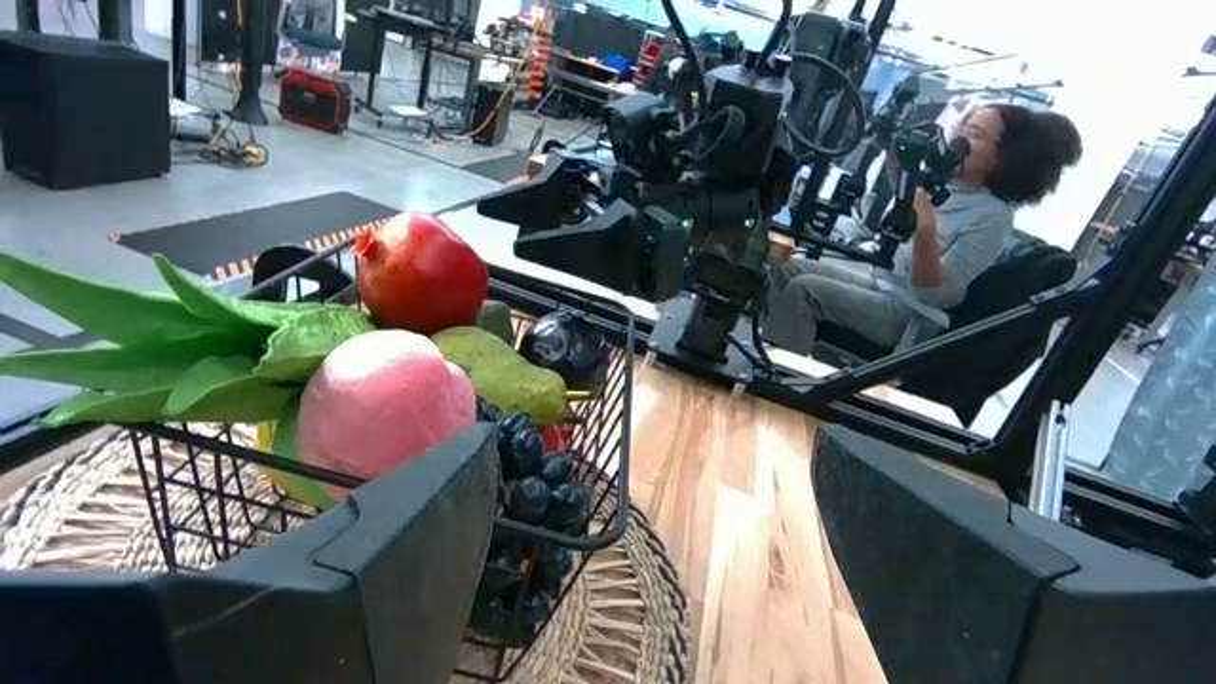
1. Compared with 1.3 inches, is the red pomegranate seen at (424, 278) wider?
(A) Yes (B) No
(A)
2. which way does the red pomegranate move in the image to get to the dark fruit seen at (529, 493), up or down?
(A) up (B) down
(B)
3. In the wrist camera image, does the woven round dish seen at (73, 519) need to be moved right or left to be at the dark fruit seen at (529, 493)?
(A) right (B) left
(A)
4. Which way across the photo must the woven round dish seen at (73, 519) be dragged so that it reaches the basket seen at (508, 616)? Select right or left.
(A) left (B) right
(B)
